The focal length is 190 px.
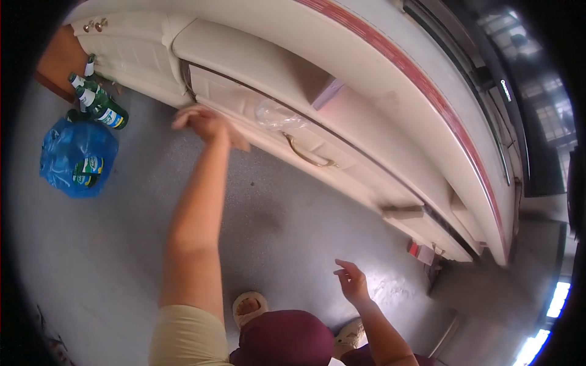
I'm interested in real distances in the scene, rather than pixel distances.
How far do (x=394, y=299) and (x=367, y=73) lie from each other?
932 millimetres

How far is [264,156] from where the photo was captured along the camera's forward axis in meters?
0.521

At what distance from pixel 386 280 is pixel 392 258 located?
100mm

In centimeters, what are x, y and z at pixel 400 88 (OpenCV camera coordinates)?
(8.2, -8.3, 11.4)

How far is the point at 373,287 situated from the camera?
65.1cm

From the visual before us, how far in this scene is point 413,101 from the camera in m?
0.120

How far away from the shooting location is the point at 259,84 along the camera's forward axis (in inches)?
8.83

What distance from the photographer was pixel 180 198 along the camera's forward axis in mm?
257

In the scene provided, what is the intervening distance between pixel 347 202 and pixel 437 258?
721mm

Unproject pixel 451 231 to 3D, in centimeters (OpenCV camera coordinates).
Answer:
(44.4, 10.8, 39.1)

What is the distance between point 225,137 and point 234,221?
24.9 centimetres

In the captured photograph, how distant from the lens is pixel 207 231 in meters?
0.257

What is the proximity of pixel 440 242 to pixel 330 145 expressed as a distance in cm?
51.0

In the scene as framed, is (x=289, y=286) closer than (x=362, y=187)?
No

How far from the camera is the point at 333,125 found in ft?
0.840

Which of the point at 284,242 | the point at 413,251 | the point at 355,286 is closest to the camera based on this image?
the point at 355,286

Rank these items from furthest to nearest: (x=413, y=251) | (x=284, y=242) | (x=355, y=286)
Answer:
(x=413, y=251), (x=284, y=242), (x=355, y=286)

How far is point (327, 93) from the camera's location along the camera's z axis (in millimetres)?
199

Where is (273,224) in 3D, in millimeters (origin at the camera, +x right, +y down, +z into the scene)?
(-65, 89, 535)

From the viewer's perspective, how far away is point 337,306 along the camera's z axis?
590 mm

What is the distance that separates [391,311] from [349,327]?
23.4cm

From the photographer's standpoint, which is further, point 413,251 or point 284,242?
point 413,251

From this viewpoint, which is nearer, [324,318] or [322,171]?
[322,171]
